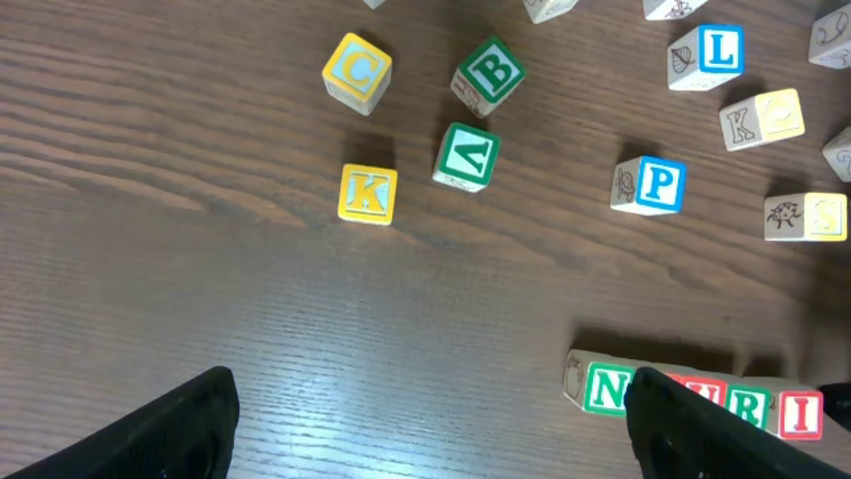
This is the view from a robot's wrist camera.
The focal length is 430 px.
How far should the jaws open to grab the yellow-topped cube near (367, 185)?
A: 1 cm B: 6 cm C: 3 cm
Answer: C
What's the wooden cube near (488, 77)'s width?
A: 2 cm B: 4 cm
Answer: B
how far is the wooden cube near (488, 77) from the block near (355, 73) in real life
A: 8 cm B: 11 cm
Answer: A
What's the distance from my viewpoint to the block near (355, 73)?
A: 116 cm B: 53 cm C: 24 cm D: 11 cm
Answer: C
